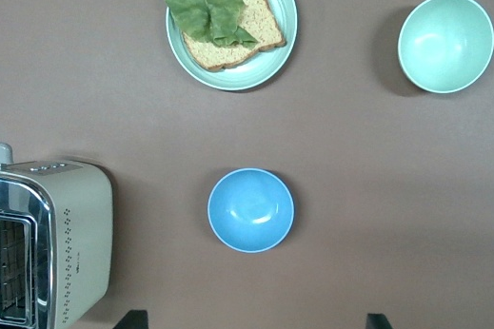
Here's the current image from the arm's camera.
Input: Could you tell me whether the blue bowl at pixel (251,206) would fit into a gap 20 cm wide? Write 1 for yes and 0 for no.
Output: 1
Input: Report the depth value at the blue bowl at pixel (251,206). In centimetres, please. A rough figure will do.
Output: 62
